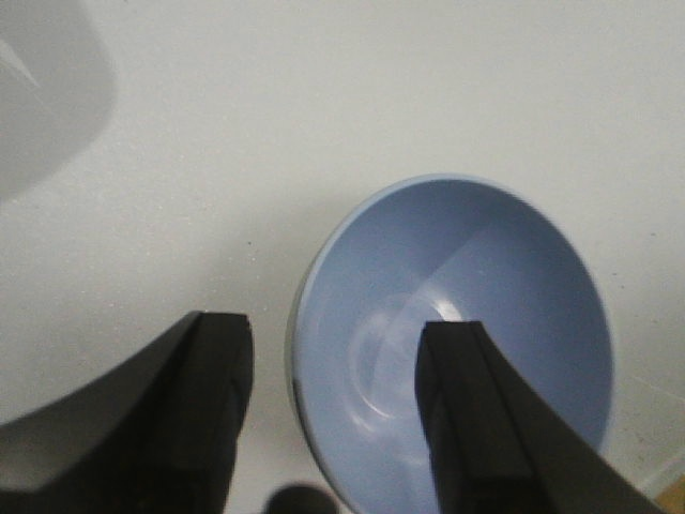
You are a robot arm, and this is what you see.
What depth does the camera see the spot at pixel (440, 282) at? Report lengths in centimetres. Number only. 24.0
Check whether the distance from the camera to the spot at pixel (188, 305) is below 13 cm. No.
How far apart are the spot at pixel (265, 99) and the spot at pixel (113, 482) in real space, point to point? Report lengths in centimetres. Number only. 21.8
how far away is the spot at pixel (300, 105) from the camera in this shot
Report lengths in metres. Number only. 0.266
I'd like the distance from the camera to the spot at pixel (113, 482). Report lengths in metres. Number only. 0.071
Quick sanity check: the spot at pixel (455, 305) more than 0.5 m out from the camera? No.
